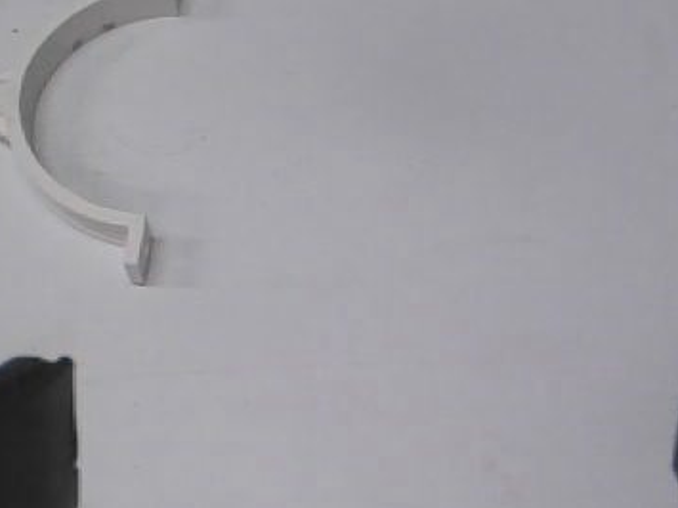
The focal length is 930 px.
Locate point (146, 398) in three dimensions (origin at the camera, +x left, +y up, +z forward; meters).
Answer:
(0.070, -0.052, 0.348)

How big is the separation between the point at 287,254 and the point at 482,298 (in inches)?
3.10

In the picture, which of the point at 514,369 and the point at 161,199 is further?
the point at 161,199

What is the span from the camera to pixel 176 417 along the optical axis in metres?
0.346

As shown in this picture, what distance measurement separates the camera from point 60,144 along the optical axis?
15.36 inches

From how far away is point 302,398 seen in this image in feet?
1.147

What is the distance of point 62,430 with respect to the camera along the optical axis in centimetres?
10.6

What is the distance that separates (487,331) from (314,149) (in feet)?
0.344

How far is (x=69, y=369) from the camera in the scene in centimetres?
10.9

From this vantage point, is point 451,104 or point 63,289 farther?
point 451,104

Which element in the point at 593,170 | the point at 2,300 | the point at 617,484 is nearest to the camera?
the point at 617,484

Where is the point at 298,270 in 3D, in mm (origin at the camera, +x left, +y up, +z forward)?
(16, -6, 370)

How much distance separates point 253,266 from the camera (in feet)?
1.215

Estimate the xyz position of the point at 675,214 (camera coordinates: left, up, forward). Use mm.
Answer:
(-139, 16, 382)

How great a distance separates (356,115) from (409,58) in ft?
0.127

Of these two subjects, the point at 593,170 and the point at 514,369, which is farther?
the point at 593,170

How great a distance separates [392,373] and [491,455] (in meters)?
0.047

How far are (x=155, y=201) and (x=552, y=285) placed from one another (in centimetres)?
16.3

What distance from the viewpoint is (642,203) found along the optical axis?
384mm

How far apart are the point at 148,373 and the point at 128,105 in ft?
0.386

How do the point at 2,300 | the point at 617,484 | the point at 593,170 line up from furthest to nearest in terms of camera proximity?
the point at 593,170
the point at 2,300
the point at 617,484

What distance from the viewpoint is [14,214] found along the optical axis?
1.236 ft

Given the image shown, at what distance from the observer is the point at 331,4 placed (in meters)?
0.423
